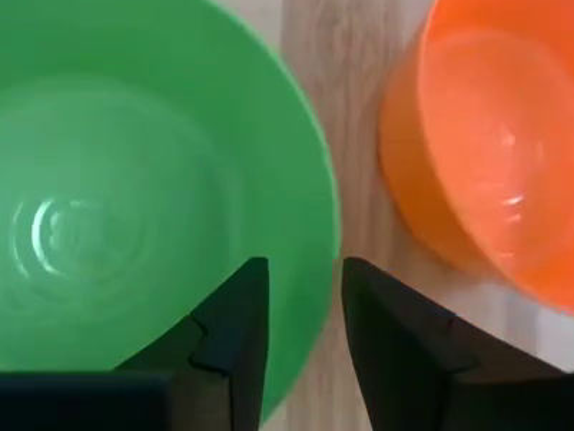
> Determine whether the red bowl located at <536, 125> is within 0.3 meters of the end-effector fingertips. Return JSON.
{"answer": true}
